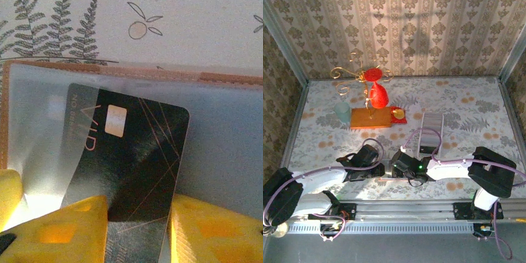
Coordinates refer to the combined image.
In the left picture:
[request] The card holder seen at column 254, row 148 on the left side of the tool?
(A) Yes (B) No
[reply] B
